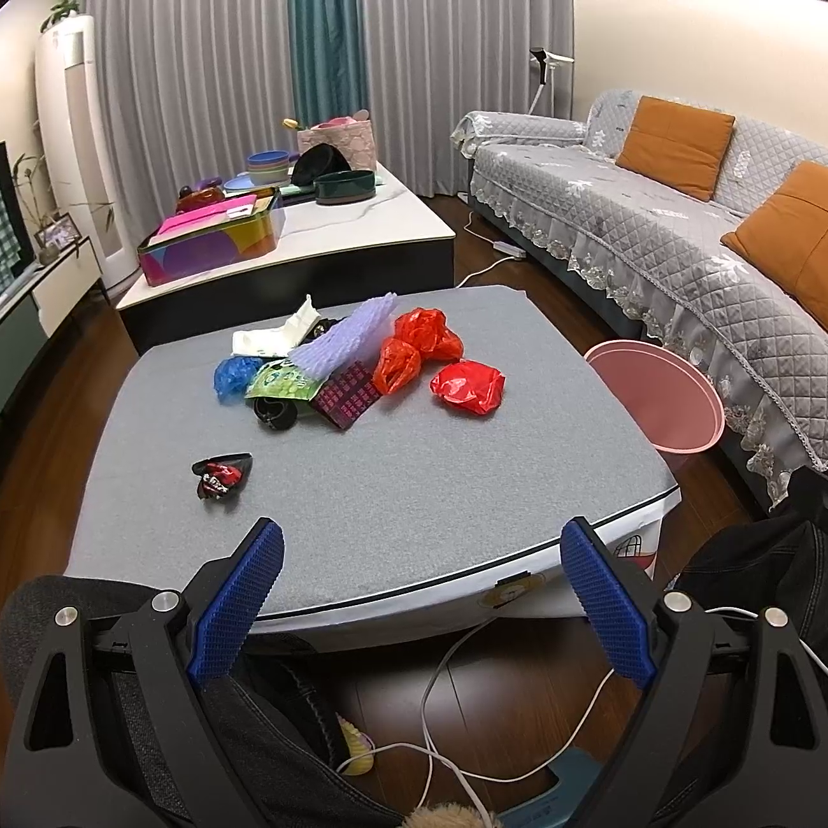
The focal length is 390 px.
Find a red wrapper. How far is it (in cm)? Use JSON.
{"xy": [474, 386], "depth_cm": 43.4}
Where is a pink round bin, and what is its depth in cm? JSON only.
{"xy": [676, 406], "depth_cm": 58.6}
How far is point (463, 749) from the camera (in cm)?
40.0
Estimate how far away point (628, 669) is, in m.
0.065
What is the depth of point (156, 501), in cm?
35.5
